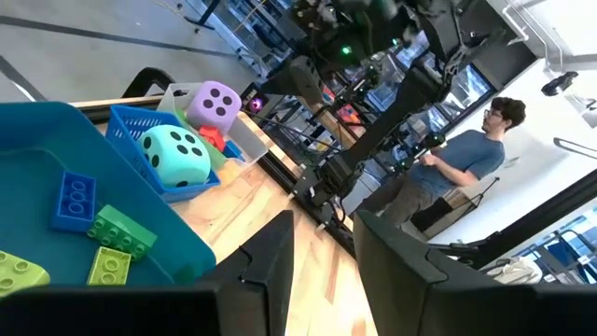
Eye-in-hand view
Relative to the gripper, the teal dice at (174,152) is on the left.
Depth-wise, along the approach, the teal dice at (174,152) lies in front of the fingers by 28.4 centimeters.
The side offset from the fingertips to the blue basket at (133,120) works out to 25.7 centimeters left.
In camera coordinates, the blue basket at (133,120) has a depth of 44.3 centimeters.
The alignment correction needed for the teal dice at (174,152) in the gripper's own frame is 17.7 centimeters left and 5.7 centimeters down.
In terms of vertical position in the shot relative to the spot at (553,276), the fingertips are further up.
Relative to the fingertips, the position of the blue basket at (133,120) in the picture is higher.
